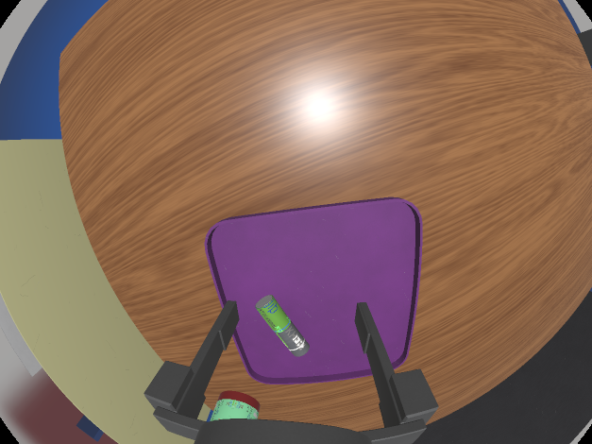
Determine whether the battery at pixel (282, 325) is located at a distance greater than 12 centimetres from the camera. Yes.
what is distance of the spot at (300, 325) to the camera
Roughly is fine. About 19 centimetres.
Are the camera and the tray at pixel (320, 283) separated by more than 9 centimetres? Yes.
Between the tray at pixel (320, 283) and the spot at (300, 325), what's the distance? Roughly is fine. About 5 centimetres.
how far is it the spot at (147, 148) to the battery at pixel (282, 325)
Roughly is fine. About 20 centimetres.
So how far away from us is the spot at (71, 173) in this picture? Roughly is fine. About 17 centimetres.
